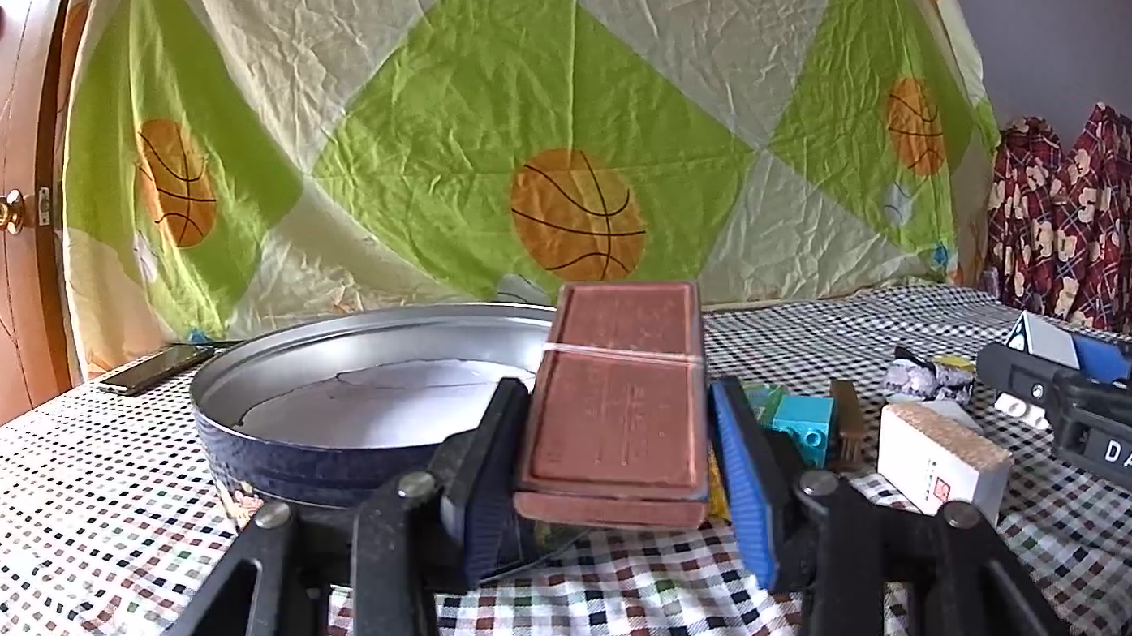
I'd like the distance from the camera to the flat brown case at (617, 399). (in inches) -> 4.5 in
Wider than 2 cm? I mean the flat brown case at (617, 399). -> Yes
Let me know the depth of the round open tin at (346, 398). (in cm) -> 33.6 cm
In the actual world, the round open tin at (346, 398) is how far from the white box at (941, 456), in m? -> 0.391 m
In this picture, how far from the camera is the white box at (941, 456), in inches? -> 6.9 in
